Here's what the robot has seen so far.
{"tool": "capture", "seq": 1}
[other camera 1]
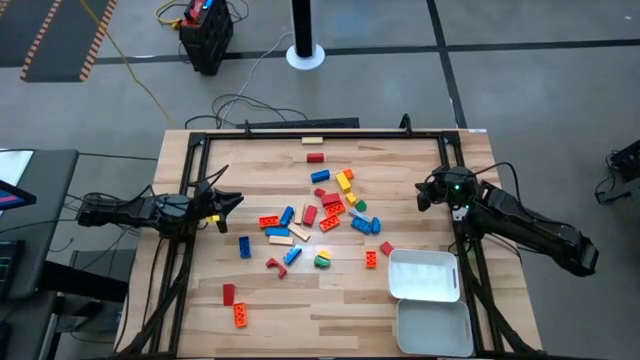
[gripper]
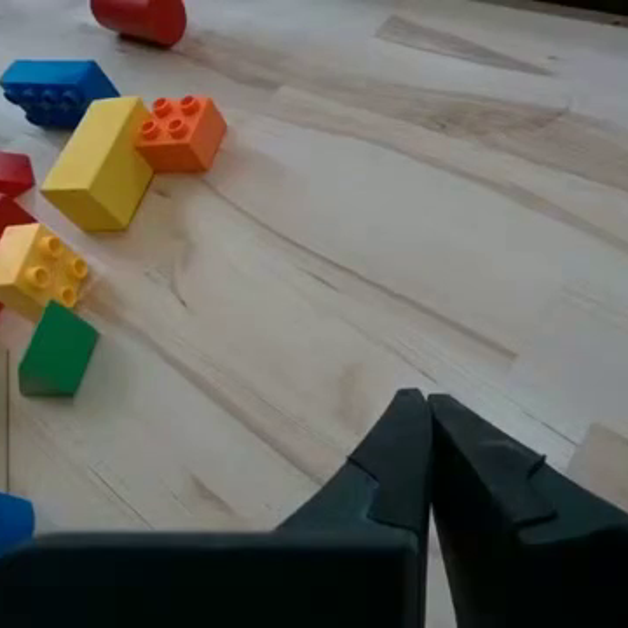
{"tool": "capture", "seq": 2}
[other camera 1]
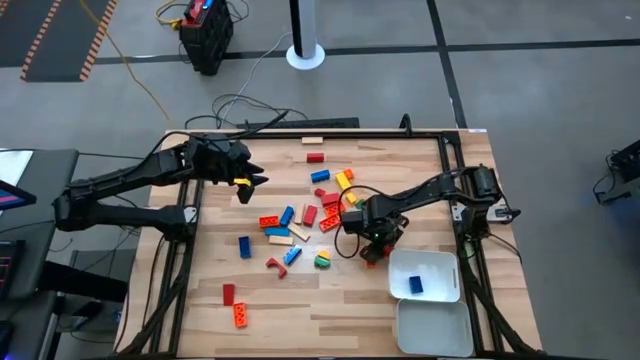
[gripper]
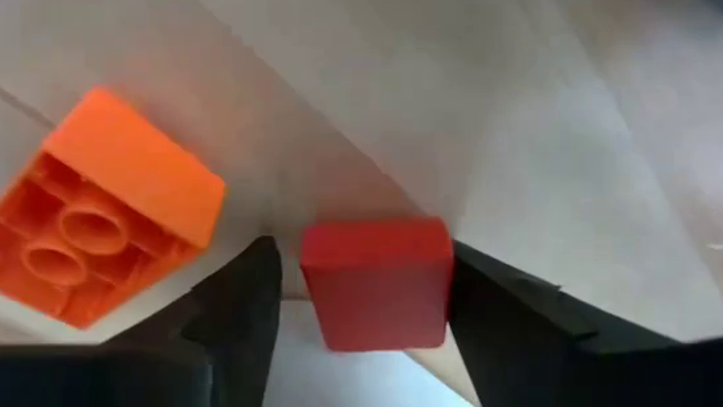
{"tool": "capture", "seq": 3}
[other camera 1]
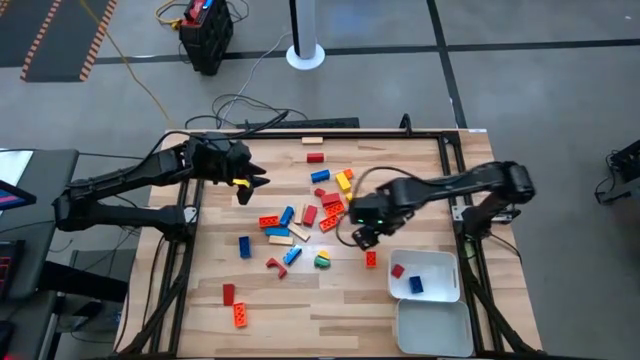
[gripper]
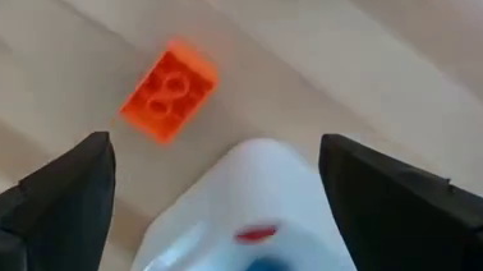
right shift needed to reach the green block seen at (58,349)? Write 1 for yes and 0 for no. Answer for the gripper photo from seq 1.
0

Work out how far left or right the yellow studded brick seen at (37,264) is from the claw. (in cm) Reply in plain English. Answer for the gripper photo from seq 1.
Roughly 16cm left for the yellow studded brick seen at (37,264).

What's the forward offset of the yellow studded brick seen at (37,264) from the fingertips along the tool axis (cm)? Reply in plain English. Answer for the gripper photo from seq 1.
14cm in the pointing direction.

